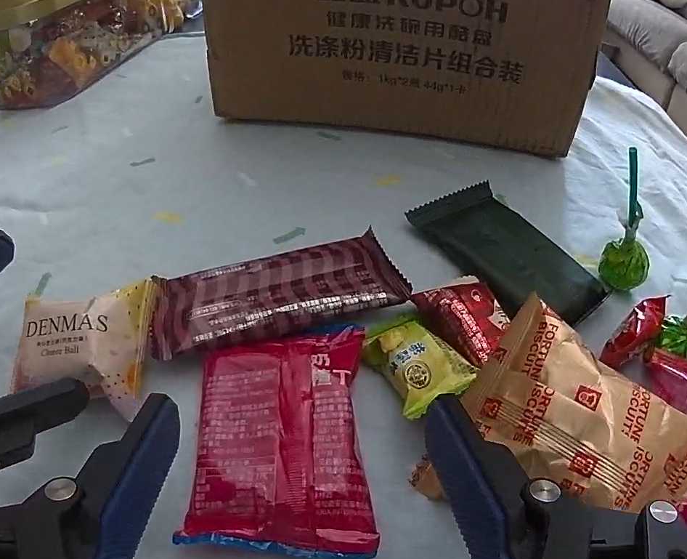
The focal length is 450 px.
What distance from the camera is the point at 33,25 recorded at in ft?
0.841

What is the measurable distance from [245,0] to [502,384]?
0.739 ft

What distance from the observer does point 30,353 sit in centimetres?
12.4

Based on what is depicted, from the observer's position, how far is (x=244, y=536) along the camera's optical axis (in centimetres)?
10.2

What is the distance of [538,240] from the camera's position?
19.2cm

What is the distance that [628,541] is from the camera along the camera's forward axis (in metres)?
0.062

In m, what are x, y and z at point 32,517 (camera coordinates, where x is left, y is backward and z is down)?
(0.054, -0.057, 0.043)

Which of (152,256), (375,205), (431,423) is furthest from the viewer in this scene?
(375,205)

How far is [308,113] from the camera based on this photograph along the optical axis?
0.261 metres

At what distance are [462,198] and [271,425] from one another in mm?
144

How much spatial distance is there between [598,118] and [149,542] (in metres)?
0.411

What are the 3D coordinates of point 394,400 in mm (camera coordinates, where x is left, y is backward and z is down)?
(-18, -147, 40)

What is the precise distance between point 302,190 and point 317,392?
0.403ft

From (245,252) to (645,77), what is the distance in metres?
1.523

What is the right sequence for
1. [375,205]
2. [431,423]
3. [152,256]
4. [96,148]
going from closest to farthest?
[431,423], [152,256], [375,205], [96,148]

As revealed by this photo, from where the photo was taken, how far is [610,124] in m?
0.317

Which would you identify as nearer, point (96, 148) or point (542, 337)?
point (542, 337)

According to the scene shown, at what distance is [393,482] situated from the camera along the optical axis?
12.7cm

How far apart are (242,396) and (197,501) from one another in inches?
1.41

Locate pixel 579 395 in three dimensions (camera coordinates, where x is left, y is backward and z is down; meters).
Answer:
(-0.064, -0.106, 0.031)

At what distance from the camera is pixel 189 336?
14.8 cm

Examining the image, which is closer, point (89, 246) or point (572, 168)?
point (89, 246)

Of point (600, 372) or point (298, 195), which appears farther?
point (298, 195)
